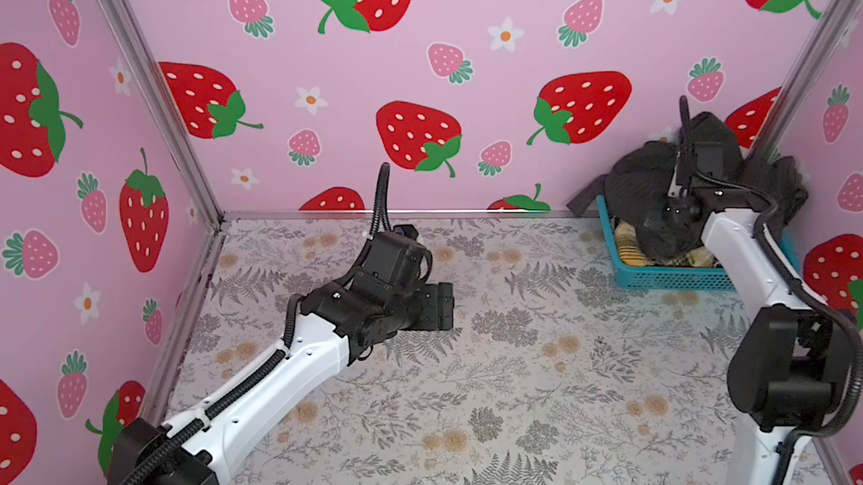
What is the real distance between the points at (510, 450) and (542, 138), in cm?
62.4
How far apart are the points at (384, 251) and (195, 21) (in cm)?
61.4
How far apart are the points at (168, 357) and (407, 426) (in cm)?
50.4
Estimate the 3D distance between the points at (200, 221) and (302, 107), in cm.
38.9
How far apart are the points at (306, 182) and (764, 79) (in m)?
0.943
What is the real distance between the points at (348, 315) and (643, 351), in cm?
65.8
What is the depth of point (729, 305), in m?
1.083
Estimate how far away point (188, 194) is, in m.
1.183
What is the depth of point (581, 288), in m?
1.109
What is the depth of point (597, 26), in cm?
94.4
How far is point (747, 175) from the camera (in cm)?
111.3
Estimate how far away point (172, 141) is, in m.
1.068
